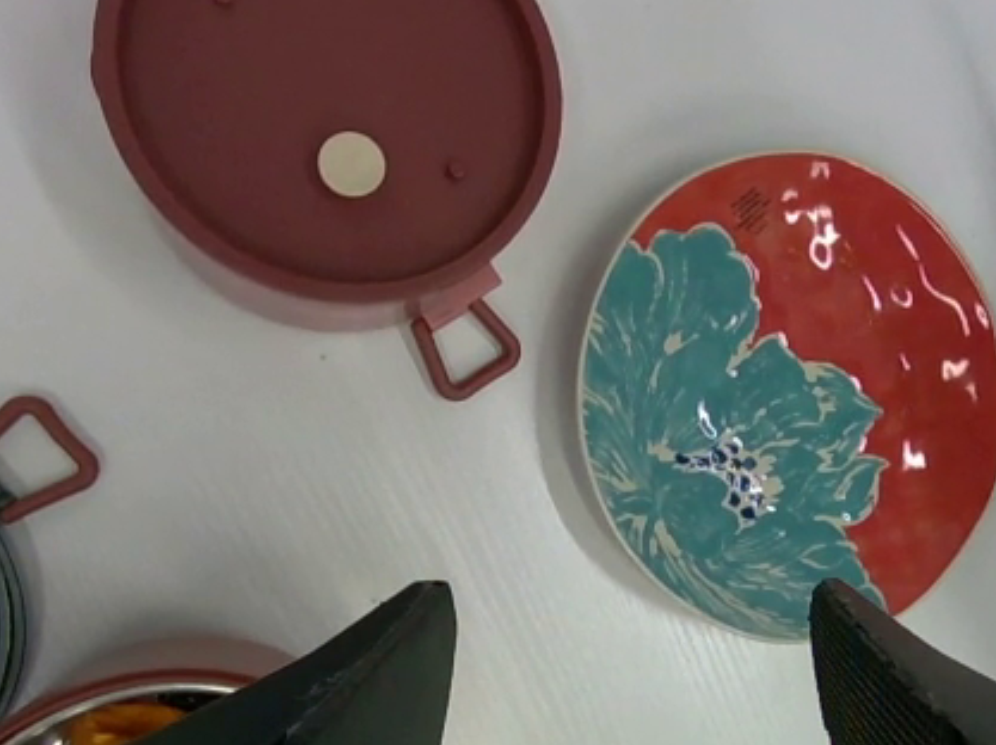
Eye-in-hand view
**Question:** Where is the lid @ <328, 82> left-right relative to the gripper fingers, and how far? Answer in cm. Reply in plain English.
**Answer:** Best guess: 9.8 centimeters left.

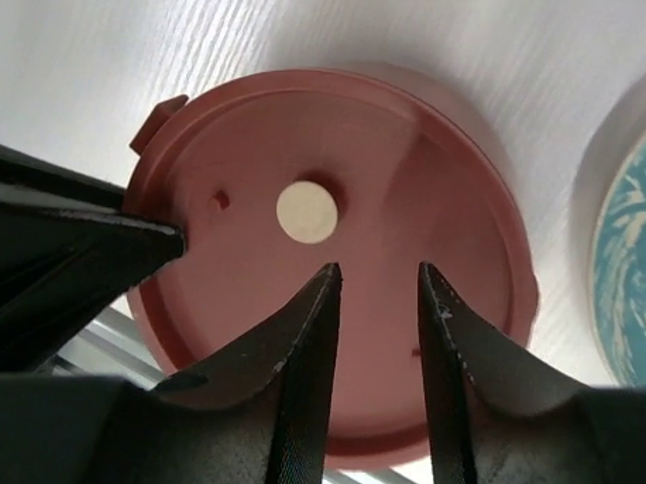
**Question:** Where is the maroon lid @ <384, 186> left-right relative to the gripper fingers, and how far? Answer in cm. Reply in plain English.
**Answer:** Best guess: 0.2 centimeters right.

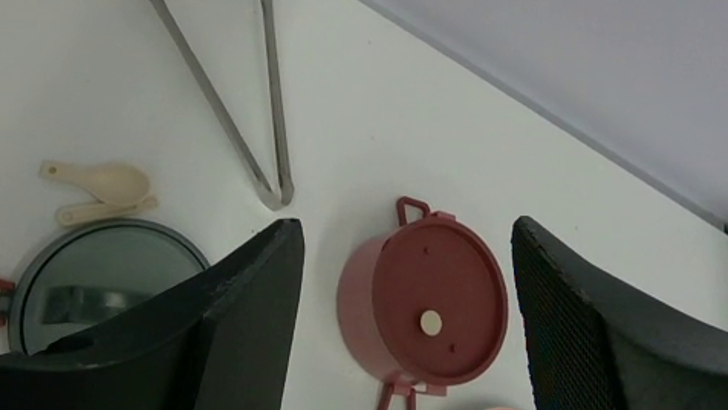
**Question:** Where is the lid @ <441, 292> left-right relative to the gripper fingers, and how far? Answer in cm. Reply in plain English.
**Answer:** Best guess: 3.5 centimeters right.

